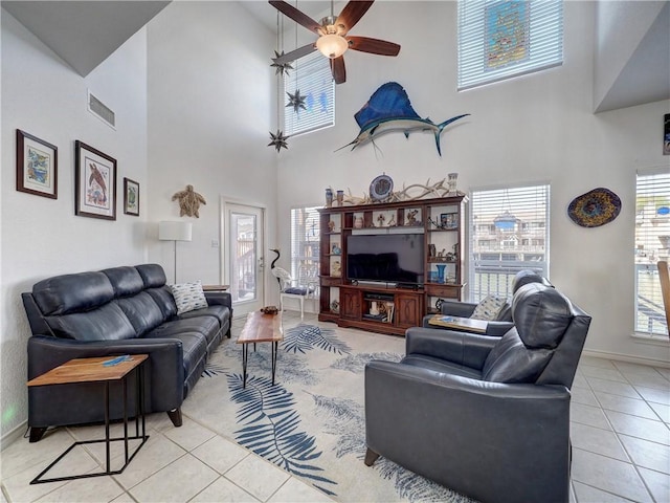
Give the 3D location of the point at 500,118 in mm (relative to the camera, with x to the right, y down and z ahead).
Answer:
(2274, -1815, 3873)

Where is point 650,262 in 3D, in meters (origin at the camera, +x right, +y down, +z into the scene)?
(3.53, 0.12, 3.16)

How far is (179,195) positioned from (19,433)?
10.3ft

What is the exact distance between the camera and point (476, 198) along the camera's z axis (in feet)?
13.3

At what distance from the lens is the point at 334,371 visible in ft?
9.86

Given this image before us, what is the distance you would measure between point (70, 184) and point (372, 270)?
374 centimetres

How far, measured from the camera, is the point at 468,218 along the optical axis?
4113 mm

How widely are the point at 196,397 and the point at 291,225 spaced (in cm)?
391

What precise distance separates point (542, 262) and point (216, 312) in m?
4.23

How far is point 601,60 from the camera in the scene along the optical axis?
3078mm

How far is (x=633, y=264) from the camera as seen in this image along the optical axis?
3.21 meters

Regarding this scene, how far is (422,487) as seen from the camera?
5.09ft

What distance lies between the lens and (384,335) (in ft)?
14.0

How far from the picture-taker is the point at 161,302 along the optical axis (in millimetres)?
3371

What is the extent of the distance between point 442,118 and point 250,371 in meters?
4.33

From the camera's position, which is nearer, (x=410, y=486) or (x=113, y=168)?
(x=410, y=486)

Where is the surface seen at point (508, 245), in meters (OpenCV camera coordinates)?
(2.36, -0.08, 3.86)

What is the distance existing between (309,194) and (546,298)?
15.7ft

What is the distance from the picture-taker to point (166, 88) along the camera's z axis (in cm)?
416

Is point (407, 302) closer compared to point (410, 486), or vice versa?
point (410, 486)

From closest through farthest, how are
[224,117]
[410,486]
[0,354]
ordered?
[410,486], [0,354], [224,117]

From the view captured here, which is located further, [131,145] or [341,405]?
[131,145]

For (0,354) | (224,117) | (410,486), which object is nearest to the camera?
(410,486)
